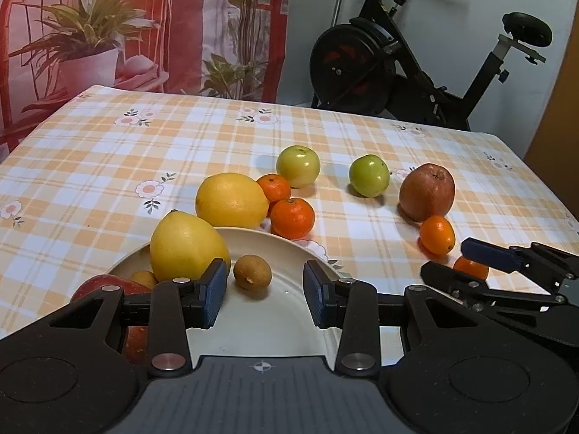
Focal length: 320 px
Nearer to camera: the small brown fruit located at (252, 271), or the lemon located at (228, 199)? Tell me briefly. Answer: It looks like the small brown fruit is nearer.
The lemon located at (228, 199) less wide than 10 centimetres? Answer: yes
